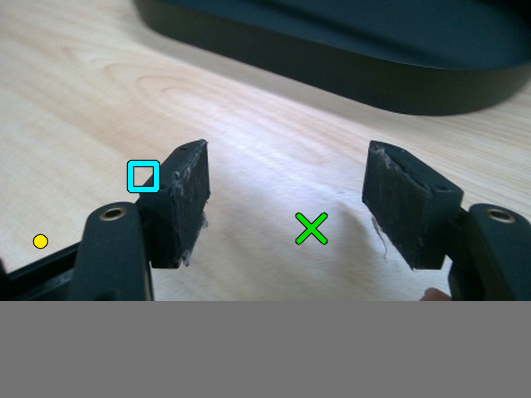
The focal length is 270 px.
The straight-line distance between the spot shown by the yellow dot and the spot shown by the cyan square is forty-seven millimetres.
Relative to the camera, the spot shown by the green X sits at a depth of one hundred ten millimetres.
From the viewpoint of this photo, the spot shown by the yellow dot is one hundred fourteen millimetres away.
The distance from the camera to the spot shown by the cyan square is one hundred twenty-nine millimetres.
